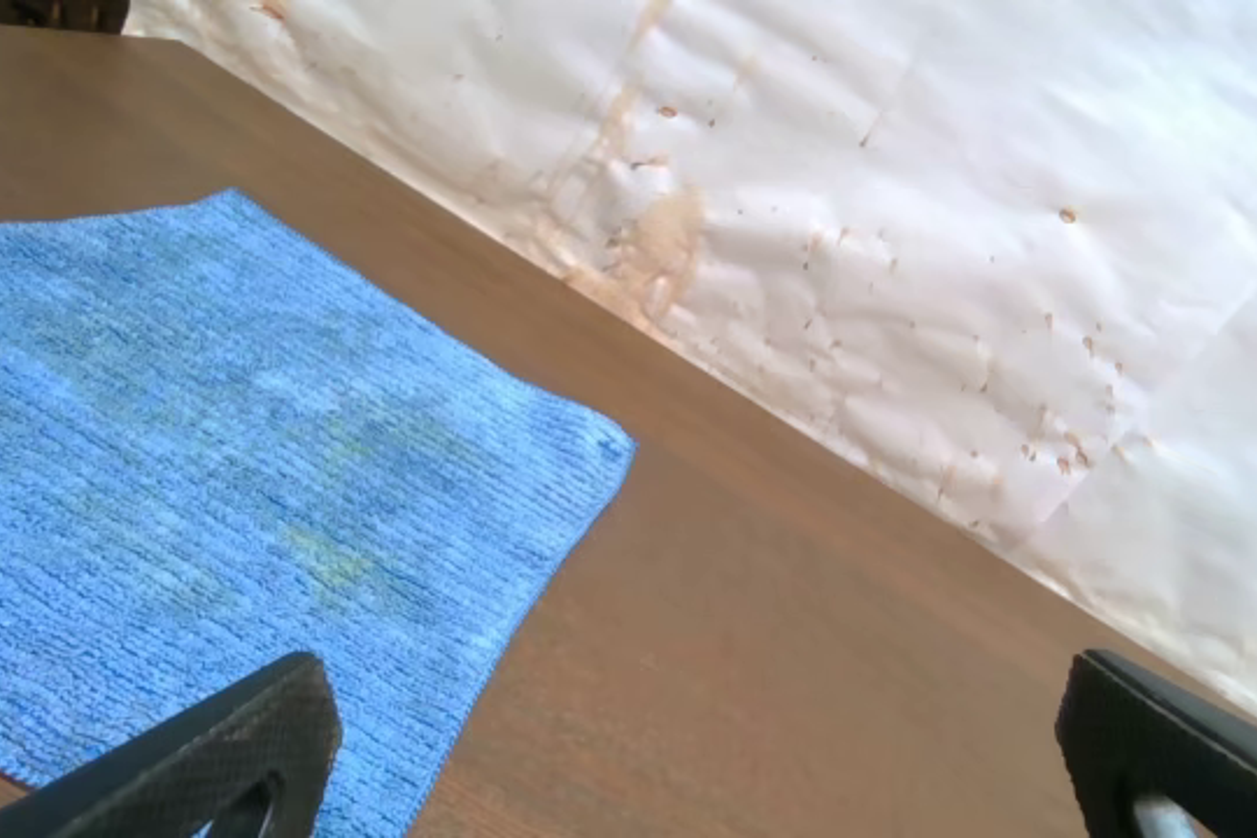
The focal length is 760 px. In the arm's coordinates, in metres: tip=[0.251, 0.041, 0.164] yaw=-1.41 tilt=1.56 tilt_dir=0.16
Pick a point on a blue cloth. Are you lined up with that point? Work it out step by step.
Blue cloth: pixel (264, 480)
Spot straight below the gripper: below the picture
Gap right in the picture ≈ -0.116 m
Gap up in the picture ≈ 0.185 m
Picture right, in the arm's axes = (cos(yaw), sin(yaw)) = (cos(-1.41), sin(-1.41)) = (0.160, -0.987)
Picture up, in the arm's axes = (-sin(yaw), cos(yaw)) = (0.987, 0.160)
Move = gap right × picture right + gap up × picture up = -0.116 × (0.160, -0.987) + 0.185 × (0.987, 0.160) = (0.164, 0.144) m
Goal = tip + move = (0.251, 0.041) + (0.164, 0.144) = (0.415, 0.185) m
Distance to move = √(0.164² + 0.144²) = 0.218 m
Lined up (within 0.02 m)? 0.218 ≥ 0.02, so no
